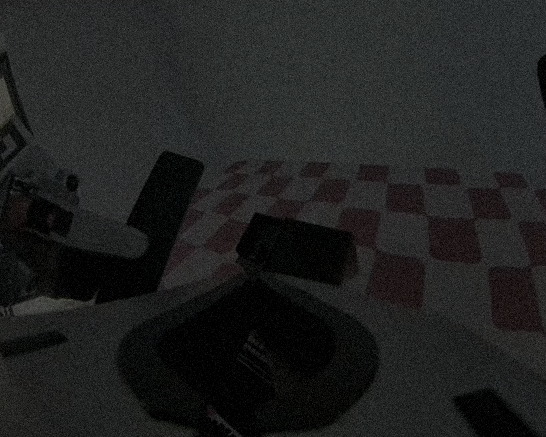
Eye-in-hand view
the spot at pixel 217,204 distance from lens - 19.1 inches
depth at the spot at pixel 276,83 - 37.1 inches
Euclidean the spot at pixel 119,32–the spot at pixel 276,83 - 45.3 inches
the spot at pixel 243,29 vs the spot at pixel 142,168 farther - The spot at pixel 142,168
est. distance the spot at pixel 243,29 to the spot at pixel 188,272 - 45.7 inches
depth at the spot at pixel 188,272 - 13.1 inches
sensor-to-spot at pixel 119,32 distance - 31.2 inches
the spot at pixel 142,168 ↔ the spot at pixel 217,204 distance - 44.2 inches
